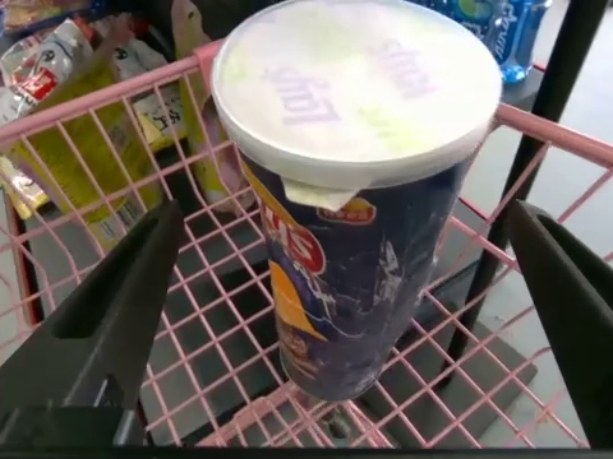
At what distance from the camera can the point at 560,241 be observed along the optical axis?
0.101 meters

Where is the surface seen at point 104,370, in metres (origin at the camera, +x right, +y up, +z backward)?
(-0.037, -0.026, -0.075)

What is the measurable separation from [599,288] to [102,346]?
10.0cm

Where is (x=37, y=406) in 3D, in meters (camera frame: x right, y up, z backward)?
(-0.041, -0.027, -0.063)

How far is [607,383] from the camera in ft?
0.253

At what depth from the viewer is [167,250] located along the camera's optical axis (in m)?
0.110

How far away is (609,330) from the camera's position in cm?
7.7

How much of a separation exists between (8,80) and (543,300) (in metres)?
0.864

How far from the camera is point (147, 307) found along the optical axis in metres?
0.096

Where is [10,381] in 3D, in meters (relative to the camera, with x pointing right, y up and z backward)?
(-0.048, -0.025, -0.067)

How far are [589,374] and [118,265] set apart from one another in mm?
103

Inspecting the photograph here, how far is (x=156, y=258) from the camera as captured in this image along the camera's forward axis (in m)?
0.102

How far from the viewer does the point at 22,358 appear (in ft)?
0.234

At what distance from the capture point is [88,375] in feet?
0.229

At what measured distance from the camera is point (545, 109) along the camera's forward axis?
0.361 metres
